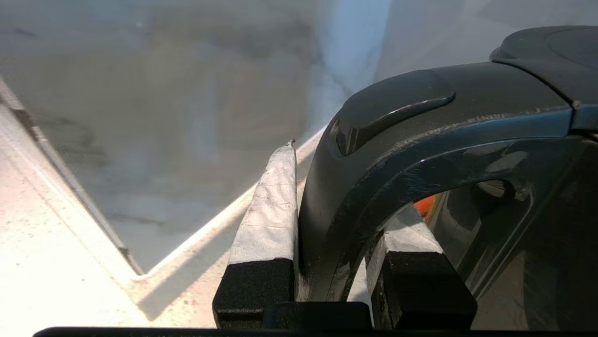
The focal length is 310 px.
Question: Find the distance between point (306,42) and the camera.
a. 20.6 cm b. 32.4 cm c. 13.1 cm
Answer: b

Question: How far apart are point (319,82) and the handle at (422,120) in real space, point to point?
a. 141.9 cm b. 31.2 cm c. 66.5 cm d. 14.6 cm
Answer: b

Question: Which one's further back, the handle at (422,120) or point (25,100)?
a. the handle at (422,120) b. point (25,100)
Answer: b

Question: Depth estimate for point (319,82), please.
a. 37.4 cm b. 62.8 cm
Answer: a

